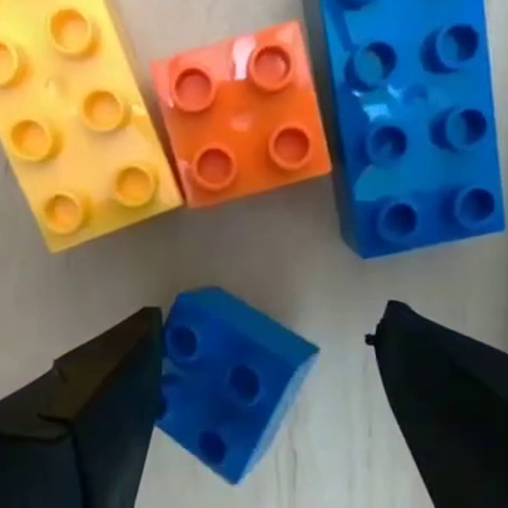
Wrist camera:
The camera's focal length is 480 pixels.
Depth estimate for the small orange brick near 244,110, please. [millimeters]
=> 95 millimeters.
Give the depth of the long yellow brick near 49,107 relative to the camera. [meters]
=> 0.095 meters from the camera.
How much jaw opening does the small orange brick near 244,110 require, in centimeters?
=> 3.0 centimeters wide.
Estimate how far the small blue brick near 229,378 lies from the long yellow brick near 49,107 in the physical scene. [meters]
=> Somewhere around 0.066 meters.
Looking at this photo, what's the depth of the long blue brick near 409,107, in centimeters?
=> Roughly 9.4 centimeters from the viewpoint.
